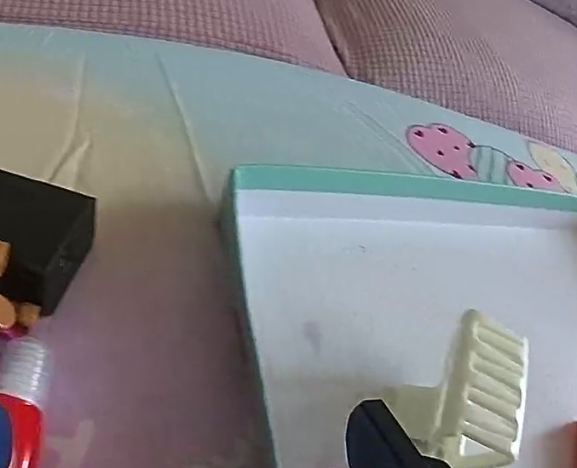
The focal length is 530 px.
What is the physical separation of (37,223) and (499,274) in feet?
0.753

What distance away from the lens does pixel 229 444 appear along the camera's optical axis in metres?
0.173

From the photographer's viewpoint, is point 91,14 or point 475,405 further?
point 91,14

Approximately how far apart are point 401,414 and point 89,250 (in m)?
0.141

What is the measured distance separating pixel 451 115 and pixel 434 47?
131 millimetres

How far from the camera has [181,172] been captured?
0.792 ft

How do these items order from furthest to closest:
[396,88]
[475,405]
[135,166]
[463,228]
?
[396,88] > [463,228] > [135,166] > [475,405]

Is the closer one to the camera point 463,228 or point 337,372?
point 337,372

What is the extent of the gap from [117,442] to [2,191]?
102 millimetres

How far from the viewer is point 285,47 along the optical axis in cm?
40.2

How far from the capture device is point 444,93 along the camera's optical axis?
1.479 feet

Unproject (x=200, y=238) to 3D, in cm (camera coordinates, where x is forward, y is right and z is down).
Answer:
(22.3, -3.8, 0.2)

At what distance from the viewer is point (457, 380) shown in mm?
164

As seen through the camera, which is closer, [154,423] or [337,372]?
[154,423]

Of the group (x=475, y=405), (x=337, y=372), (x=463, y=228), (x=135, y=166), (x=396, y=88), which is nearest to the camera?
(x=475, y=405)

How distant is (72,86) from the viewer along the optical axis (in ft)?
0.841

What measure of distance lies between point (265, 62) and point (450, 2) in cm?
34.6

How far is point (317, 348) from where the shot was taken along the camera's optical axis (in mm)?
206

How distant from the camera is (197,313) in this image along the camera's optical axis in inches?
7.88

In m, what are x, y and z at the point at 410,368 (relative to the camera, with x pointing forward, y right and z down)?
(0.215, 0.053, 0.055)

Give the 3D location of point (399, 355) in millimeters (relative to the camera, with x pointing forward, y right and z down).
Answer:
(217, 49, 50)

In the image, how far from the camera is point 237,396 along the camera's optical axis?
0.607 feet

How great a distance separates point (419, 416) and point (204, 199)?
0.133 metres
